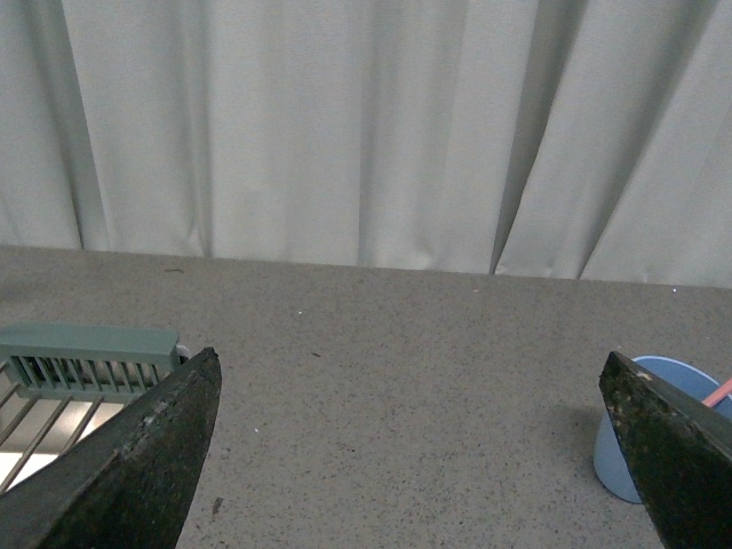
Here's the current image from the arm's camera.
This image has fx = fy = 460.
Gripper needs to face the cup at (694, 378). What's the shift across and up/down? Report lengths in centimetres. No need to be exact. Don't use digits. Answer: right by twenty-five centimetres, down by seventeen centimetres
